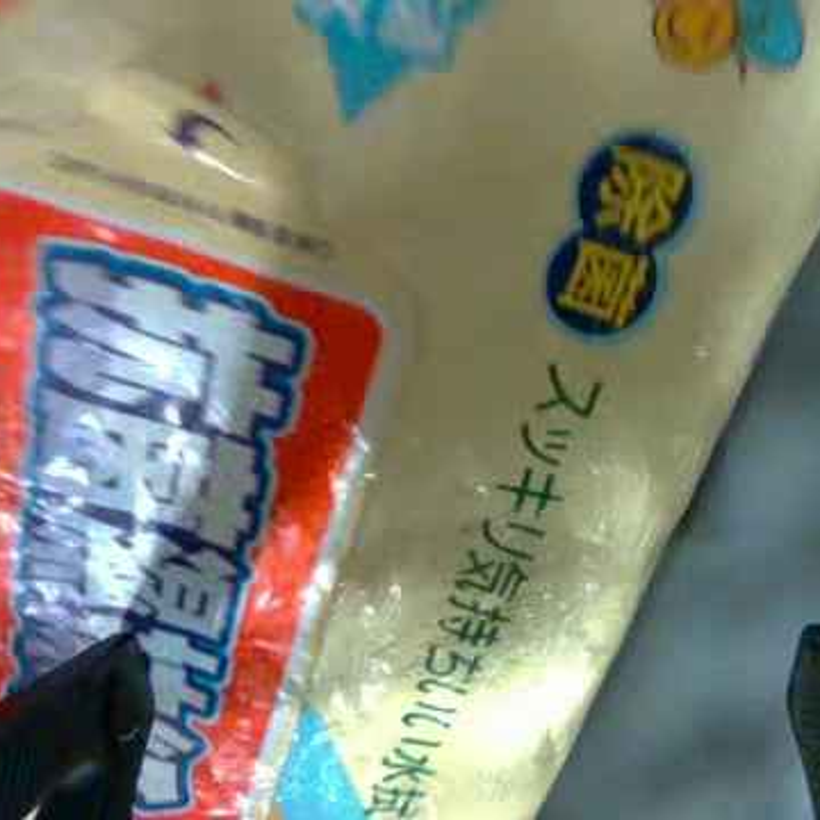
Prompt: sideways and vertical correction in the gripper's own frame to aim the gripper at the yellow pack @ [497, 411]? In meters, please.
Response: Right by 0.004 m / up by 0.029 m.

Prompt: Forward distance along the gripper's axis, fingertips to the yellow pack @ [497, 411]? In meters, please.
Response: Around 0.017 m.

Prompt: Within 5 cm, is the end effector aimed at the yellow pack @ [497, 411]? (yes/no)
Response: Yes.

